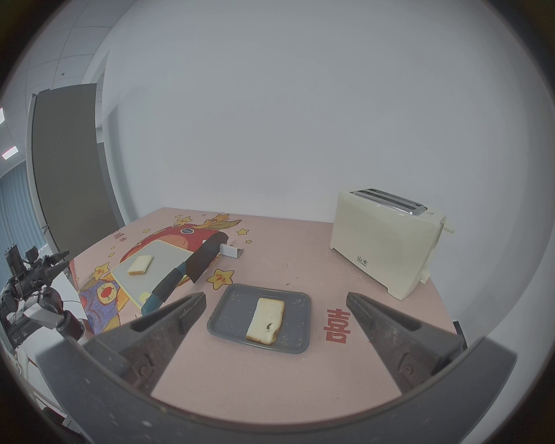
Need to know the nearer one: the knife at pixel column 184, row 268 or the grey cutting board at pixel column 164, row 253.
The knife.
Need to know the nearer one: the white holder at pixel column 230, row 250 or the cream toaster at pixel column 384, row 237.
The cream toaster.
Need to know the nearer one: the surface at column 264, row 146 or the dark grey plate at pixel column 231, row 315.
The dark grey plate at pixel column 231, row 315.
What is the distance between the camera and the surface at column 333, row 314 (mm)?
224mm.
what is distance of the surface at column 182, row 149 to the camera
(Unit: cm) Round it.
57cm.
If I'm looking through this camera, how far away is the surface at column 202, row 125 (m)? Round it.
0.50m.
